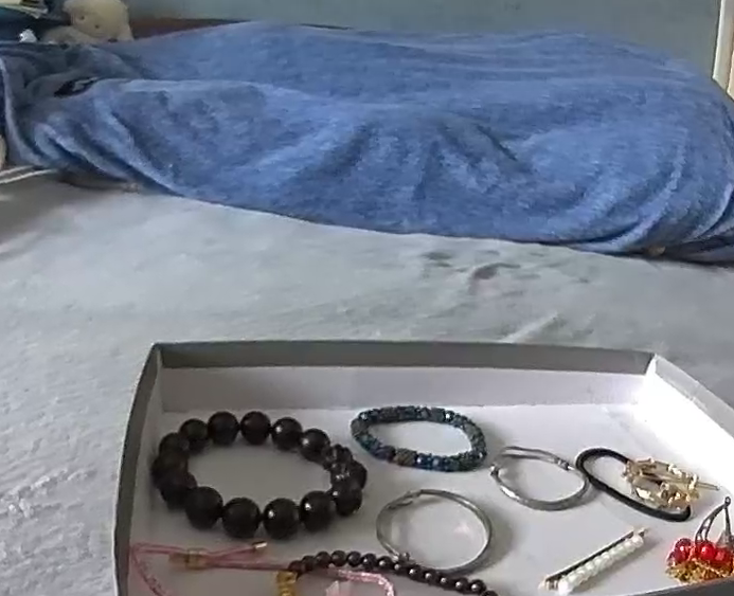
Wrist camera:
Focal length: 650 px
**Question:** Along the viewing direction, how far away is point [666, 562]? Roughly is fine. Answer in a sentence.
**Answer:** Looking through the camera, point [666, 562] is about 23 centimeters away.

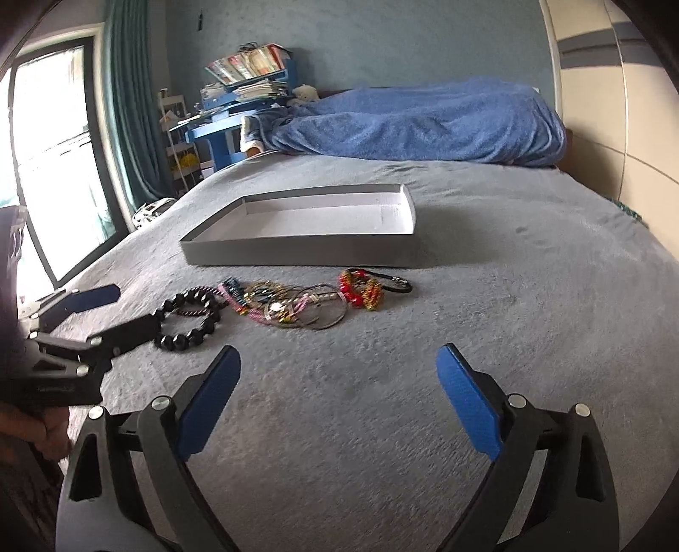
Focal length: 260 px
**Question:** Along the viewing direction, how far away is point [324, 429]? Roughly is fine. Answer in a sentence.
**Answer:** Looking through the camera, point [324, 429] is about 13 centimeters away.

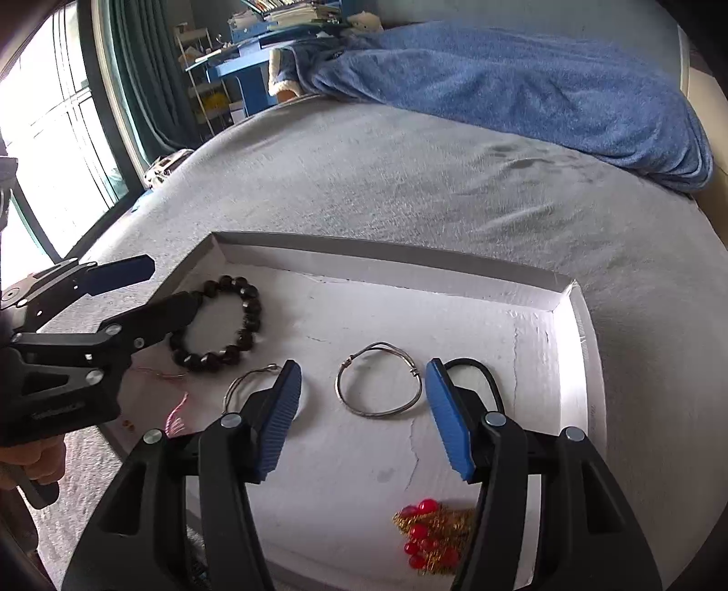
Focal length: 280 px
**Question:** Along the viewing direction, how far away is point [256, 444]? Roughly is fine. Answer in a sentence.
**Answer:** Looking through the camera, point [256, 444] is about 7 centimeters away.

